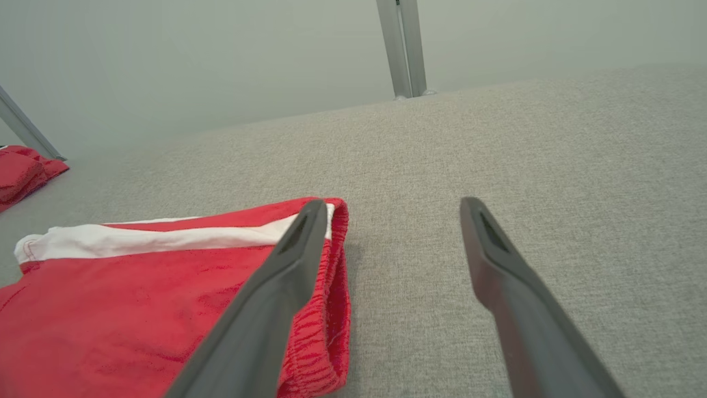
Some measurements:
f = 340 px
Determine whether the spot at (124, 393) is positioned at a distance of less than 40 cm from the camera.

yes

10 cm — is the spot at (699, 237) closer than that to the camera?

no

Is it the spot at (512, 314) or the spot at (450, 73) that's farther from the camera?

Looks like the spot at (450, 73).

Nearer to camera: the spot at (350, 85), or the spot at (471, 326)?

The spot at (471, 326) sits closer.

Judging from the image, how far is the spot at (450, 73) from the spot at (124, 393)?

Roughly 70.9 cm in a straight line.

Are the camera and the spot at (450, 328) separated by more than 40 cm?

no

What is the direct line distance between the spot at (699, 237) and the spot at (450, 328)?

~16.7 cm

